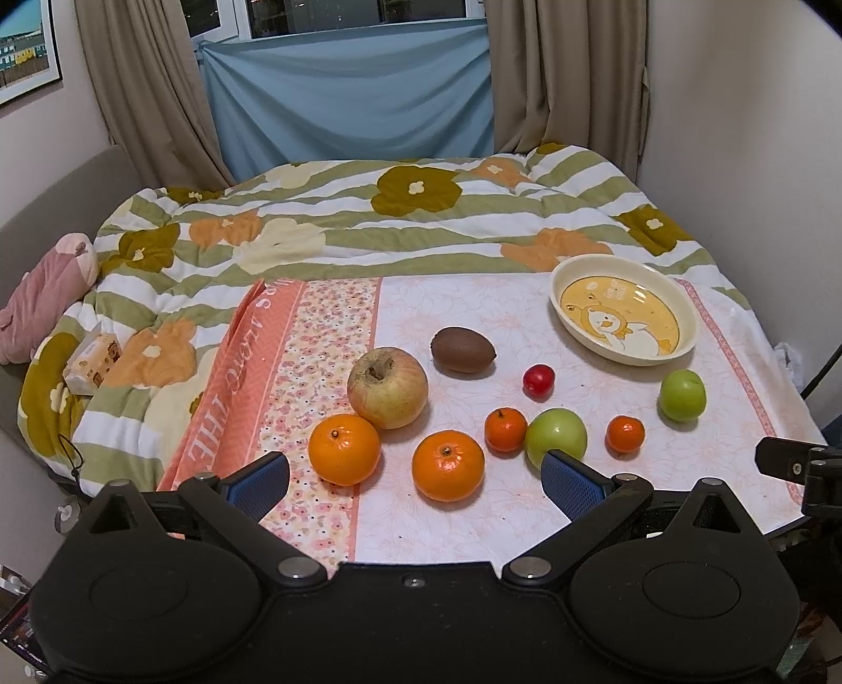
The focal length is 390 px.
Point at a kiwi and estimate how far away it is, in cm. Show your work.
Position in the image: (463, 350)
Edges: (430, 346), (495, 357)
Apparent size = sqrt((495 - 430)^2 + (357 - 346)^2) = 66 px
True size ≈ 6.7 cm
Depth = focal length * true size / apparent size = 390 * 6.7 / 66 = 39.6 cm
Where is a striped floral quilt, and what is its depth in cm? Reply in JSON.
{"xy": [369, 211], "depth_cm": 102.5}
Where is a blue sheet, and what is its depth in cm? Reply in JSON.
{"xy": [348, 95], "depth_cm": 127.3}
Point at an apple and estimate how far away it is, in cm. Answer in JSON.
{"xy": [388, 388], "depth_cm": 32.4}
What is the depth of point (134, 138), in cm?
109.4
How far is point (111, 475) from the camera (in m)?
0.530
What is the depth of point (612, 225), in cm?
88.3
